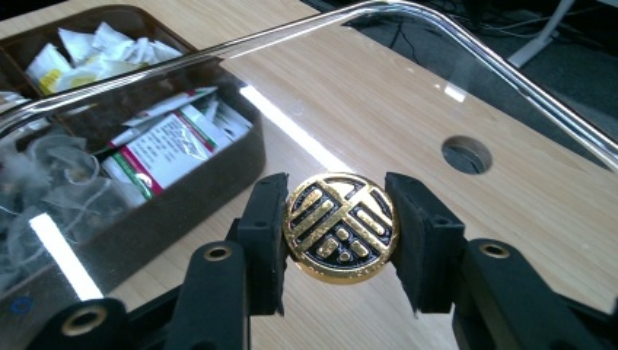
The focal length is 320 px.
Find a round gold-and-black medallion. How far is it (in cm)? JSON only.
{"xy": [340, 220], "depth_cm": 8.7}
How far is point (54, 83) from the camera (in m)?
0.300
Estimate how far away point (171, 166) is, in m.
0.233
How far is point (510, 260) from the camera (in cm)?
6.4
